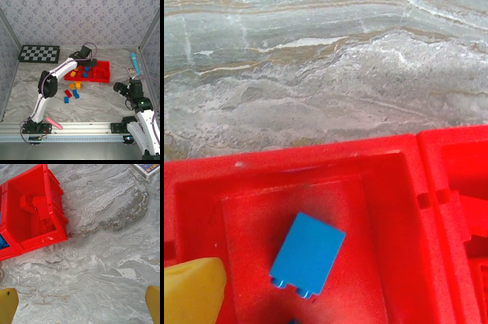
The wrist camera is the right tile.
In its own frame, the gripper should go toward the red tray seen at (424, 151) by 3 centimetres right and 2 centimetres up.
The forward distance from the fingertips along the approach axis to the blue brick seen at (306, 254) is 5 centimetres.
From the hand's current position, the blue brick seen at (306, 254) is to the left.
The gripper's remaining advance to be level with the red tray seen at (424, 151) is 6 centimetres.
